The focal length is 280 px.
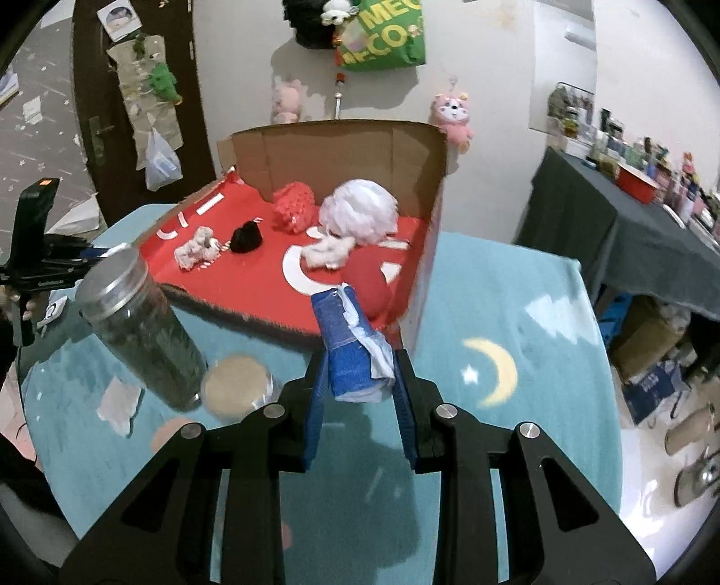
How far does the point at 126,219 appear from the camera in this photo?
51.7 centimetres

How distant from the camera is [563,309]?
24.2 cm

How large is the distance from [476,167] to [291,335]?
1.158m

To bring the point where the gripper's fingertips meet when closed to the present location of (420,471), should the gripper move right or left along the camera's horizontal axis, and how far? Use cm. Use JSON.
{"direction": "right", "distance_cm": 1.7}

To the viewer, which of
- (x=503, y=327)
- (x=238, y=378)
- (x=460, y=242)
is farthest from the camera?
(x=460, y=242)

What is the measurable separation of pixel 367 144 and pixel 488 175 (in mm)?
948

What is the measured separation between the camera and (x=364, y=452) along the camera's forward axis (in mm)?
161

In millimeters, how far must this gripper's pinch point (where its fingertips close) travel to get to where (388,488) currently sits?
92

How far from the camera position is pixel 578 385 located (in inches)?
6.79

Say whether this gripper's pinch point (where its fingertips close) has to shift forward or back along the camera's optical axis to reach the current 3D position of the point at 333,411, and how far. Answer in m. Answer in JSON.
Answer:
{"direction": "forward", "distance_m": 0.056}

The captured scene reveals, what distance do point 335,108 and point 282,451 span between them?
1336 mm

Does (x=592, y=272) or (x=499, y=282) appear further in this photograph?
(x=592, y=272)

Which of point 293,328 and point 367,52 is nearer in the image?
point 293,328

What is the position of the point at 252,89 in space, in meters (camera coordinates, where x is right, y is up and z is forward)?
(-0.552, 1.036, 1.110)

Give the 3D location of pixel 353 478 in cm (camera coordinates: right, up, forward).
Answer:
(-0.3, -12.1, 14.7)

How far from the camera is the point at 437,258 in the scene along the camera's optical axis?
321 mm

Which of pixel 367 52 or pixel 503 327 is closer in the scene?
pixel 503 327

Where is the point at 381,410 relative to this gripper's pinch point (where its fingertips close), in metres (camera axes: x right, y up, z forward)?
(0.016, -0.051, 0.055)

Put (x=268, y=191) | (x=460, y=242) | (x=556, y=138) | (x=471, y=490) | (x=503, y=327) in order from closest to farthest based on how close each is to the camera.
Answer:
(x=471, y=490) < (x=503, y=327) < (x=460, y=242) < (x=268, y=191) < (x=556, y=138)

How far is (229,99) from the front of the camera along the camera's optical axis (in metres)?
1.177

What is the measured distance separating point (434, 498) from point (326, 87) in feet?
4.533

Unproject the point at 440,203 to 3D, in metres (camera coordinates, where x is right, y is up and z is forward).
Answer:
(0.087, 0.088, 0.273)

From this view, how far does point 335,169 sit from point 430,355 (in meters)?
0.295

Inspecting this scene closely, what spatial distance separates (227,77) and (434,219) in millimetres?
1603

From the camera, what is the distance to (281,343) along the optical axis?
0.763 feet

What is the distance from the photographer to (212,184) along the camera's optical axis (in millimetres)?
386

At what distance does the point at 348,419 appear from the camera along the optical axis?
180 millimetres
